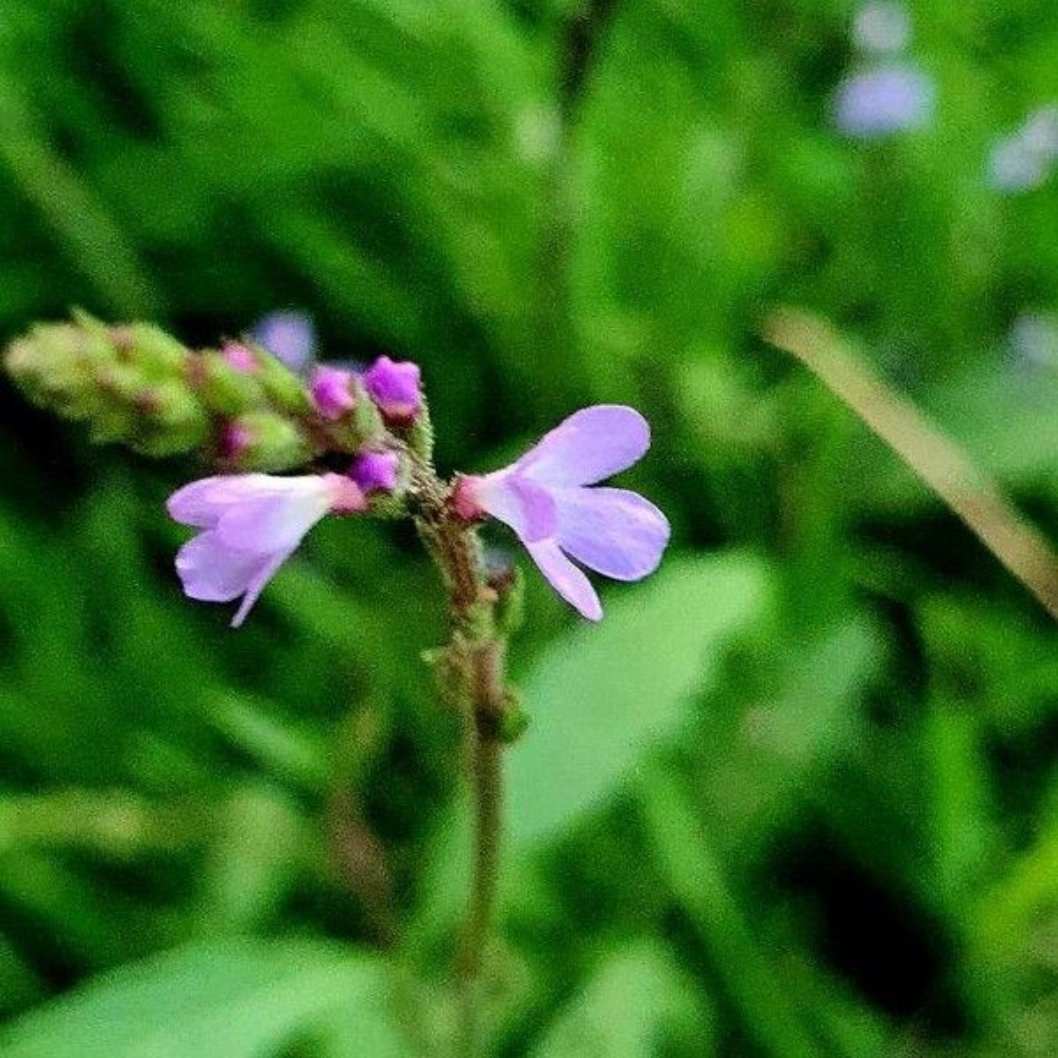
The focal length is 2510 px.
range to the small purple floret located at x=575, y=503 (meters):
0.058
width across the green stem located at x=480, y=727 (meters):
0.001
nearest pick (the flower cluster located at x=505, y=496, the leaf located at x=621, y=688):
flower cluster
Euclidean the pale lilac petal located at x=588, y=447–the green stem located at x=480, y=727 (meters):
0.010
